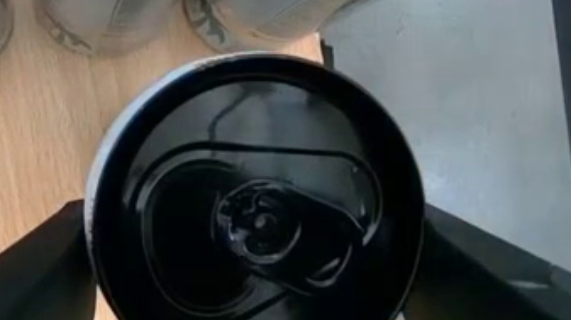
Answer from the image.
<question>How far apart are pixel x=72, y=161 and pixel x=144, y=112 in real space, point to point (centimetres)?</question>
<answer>Looks like 14.6 centimetres.</answer>
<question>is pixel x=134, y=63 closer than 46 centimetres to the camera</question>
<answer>yep</answer>
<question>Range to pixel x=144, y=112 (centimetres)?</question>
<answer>About 8.8 centimetres.</answer>
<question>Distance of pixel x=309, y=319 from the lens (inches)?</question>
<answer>Pixel x=309, y=319 sits about 3.8 inches away.</answer>
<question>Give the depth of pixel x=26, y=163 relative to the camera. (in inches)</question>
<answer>Maybe 8.2 inches.</answer>
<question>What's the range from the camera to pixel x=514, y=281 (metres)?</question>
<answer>It's about 0.076 metres away.</answer>
